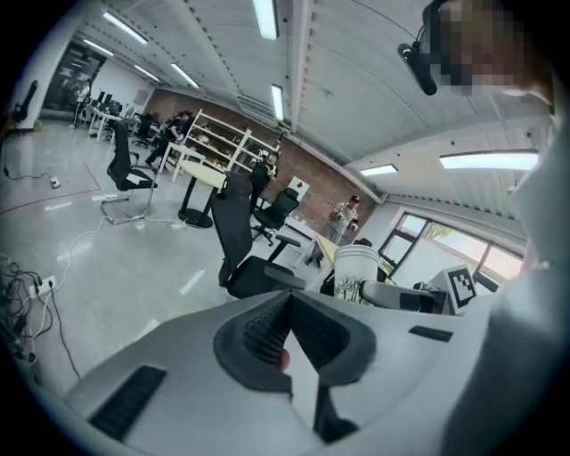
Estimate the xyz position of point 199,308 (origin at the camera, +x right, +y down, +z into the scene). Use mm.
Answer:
(-702, 684, 855)

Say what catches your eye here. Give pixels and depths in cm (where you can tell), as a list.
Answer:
- ceiling [356,81]
- red brick wall [312,175]: 452.0 cm
- long strip lights [264,17]

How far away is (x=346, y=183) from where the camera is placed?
4542 mm

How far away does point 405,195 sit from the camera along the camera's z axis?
129.40 inches

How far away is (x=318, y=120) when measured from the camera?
2.770 m

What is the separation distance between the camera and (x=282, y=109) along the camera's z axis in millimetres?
2473

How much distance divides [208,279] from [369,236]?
15.648 feet

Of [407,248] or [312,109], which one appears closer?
[312,109]

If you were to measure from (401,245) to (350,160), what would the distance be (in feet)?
9.980

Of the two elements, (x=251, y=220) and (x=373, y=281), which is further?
(x=251, y=220)

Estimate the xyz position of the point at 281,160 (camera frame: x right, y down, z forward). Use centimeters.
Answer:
(-16.2, -219.5, 440.4)

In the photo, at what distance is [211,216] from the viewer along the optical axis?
2.292 metres

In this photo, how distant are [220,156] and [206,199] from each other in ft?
6.785

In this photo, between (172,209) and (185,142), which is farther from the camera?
(185,142)

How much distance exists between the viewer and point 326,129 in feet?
9.786

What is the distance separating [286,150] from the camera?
4317 millimetres

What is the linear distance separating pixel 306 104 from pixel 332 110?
2.091ft

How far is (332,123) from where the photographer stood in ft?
8.434
